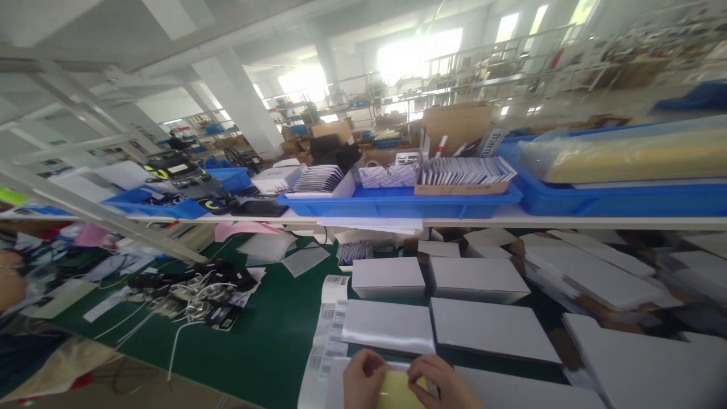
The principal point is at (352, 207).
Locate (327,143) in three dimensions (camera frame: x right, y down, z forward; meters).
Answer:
(-0.067, -0.231, 0.488)

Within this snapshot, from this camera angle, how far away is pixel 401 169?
1.358 feet

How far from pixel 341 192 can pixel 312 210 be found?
83mm

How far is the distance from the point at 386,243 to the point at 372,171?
54.3 centimetres

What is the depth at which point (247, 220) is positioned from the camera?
50.3cm

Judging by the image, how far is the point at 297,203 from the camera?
0.385 meters

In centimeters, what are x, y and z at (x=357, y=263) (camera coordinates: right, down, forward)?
(1.7, 26.3, 63.0)

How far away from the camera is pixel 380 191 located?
1.495 feet

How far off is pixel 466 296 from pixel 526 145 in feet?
1.755

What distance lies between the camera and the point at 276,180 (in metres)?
0.501

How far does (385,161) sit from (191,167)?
19.20 inches

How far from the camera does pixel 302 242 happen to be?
3.243 feet

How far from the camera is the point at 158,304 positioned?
2.439 ft

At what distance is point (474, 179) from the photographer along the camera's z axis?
10.45 inches

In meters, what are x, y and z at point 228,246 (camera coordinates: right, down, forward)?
(-0.761, 0.319, 1.108)

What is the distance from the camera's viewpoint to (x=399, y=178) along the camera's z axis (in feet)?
1.414
